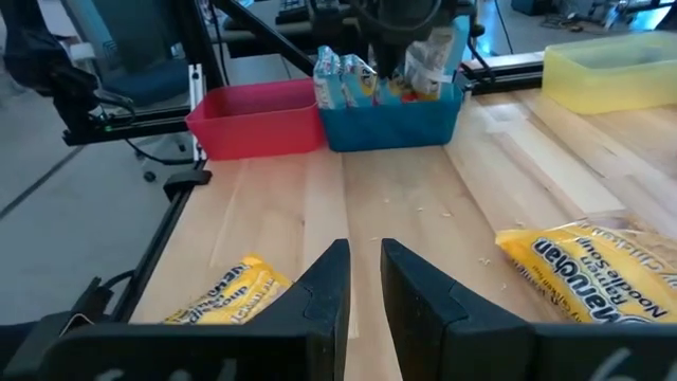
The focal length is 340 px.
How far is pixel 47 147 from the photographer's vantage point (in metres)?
2.629

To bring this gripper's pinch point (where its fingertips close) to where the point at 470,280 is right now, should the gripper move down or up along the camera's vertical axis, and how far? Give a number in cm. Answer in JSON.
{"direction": "down", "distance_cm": 5.4}

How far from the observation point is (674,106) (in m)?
0.480

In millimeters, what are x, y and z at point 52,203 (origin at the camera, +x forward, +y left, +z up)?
(1967, 1638, -57)

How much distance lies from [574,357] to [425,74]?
427 millimetres

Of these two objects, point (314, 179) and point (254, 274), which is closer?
point (254, 274)

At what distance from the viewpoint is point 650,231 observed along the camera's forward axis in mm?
260

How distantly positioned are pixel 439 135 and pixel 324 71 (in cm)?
17.3

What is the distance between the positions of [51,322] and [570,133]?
0.577m

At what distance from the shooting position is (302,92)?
54.7 cm

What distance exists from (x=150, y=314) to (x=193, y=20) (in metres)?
0.407

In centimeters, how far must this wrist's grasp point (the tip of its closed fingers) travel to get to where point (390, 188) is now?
29.7

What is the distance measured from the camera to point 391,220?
358mm

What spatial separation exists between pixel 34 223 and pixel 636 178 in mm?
2437

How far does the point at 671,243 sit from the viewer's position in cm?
24.2

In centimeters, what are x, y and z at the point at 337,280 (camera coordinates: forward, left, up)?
(7.5, 0.0, -1.9)

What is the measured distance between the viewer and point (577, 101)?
0.485m

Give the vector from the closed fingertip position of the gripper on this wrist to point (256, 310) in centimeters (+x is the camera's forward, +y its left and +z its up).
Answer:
(13.1, 6.6, -6.3)

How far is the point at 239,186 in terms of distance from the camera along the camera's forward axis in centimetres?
43.9

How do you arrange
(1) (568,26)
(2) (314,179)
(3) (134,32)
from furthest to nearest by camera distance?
(1) (568,26)
(3) (134,32)
(2) (314,179)

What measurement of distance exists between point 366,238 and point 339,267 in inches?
10.24

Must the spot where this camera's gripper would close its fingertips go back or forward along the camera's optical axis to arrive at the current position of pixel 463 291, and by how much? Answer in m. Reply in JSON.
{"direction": "back", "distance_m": 0.038}

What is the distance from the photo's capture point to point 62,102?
0.566m

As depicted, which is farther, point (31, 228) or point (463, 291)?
point (31, 228)

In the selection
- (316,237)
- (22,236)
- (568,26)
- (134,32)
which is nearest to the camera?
(316,237)

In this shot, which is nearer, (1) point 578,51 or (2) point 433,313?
(2) point 433,313

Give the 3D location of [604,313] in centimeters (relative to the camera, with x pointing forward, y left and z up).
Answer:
(21.9, -17.3, -7.7)
